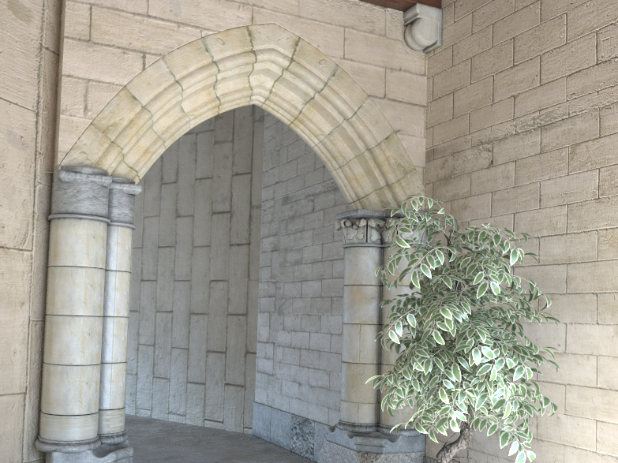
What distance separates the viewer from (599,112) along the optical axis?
3172mm

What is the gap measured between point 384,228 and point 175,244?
345cm

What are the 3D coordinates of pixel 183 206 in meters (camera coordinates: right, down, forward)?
(-1.28, -0.26, 7.12)

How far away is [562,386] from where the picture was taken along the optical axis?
10.5 ft

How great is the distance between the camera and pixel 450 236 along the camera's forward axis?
3.09 metres

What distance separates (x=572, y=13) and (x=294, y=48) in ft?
4.68

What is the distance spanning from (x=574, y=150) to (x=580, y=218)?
0.32 m

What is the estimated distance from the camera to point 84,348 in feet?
10.6

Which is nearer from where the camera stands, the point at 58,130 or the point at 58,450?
the point at 58,450

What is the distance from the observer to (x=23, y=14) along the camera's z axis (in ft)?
10.9

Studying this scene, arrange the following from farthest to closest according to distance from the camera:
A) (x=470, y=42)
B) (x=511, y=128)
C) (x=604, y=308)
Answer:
(x=470, y=42)
(x=511, y=128)
(x=604, y=308)

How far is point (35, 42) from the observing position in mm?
3391

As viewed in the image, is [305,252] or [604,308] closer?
[604,308]

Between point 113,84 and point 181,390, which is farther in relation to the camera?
point 181,390

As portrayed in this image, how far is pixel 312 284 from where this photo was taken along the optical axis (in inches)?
215

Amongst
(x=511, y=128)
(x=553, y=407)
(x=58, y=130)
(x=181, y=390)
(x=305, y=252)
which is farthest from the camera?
(x=181, y=390)

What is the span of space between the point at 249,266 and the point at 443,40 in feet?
9.93

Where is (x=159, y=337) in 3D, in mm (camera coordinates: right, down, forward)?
(-1550, 1091, 7111)

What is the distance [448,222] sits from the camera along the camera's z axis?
3.11m

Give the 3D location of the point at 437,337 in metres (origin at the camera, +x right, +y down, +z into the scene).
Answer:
(0.49, 0.41, 2.70)

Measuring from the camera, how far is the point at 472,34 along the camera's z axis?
401cm

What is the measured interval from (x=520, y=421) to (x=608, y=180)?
3.97 feet

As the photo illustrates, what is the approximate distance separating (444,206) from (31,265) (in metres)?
2.28
